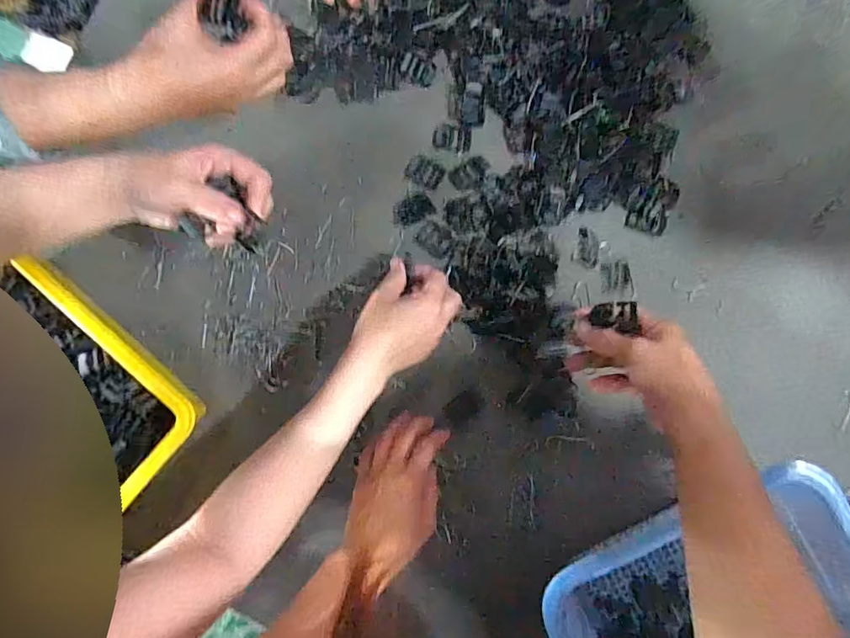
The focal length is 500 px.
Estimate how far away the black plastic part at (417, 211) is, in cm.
53.0
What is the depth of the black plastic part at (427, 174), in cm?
53.1
